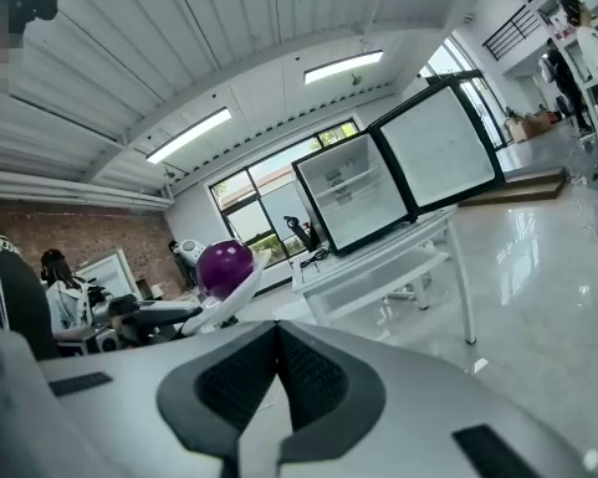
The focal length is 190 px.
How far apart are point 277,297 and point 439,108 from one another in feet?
10.512

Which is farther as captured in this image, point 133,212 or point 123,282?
point 133,212

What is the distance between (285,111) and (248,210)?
2085 millimetres

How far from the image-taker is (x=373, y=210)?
1.068 meters

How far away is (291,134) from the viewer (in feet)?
11.929

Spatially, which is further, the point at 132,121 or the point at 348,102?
the point at 348,102

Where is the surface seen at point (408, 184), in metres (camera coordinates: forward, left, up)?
(0.775, -0.495, 0.242)

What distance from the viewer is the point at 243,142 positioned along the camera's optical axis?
3480 millimetres

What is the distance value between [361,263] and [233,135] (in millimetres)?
3415

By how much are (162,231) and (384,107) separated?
221.94 inches

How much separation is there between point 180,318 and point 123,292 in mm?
1725

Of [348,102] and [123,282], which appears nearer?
[123,282]

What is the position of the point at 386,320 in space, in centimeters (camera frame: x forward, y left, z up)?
(146.9, -74.2, -69.1)

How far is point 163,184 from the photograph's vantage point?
3.267 metres

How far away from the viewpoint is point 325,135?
3754 millimetres

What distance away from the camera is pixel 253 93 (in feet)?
7.387

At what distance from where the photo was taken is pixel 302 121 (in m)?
3.534

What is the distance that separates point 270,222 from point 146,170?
8.200 ft

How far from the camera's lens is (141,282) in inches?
89.72

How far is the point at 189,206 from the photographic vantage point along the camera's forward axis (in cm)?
364.6

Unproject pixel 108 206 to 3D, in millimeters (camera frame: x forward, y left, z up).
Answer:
(2138, 3039, 511)

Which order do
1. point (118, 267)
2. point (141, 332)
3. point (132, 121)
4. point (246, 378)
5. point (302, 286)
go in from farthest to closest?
point (132, 121) > point (118, 267) > point (302, 286) > point (141, 332) > point (246, 378)

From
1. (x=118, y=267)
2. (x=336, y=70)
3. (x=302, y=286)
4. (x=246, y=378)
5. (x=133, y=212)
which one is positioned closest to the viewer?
(x=246, y=378)
